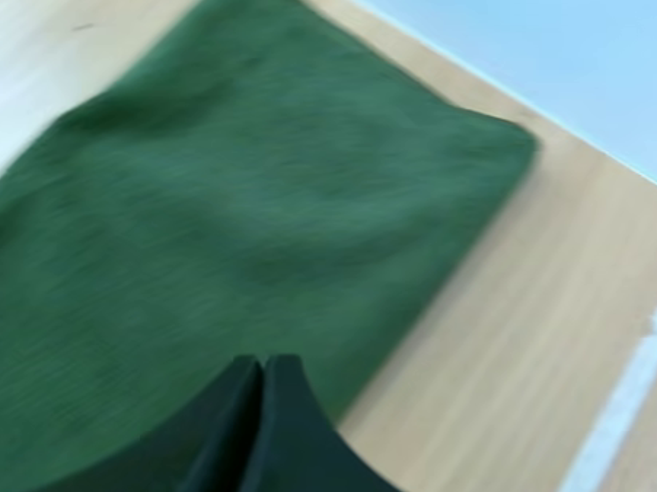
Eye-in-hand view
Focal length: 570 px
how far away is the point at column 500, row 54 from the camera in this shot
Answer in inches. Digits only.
10.7
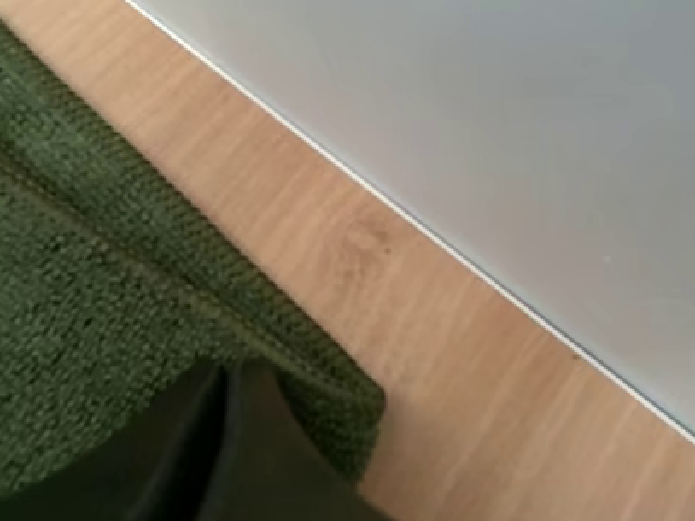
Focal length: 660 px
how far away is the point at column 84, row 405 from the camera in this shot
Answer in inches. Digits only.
4.9
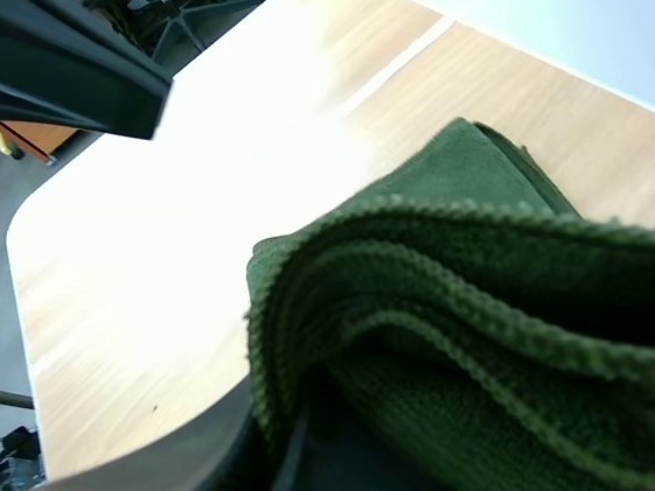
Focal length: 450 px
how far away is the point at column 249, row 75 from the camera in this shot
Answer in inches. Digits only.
17.9
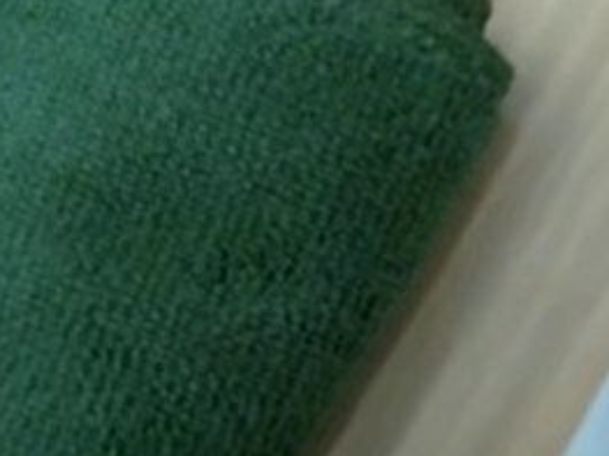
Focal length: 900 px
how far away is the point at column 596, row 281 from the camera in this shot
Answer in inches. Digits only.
5.2
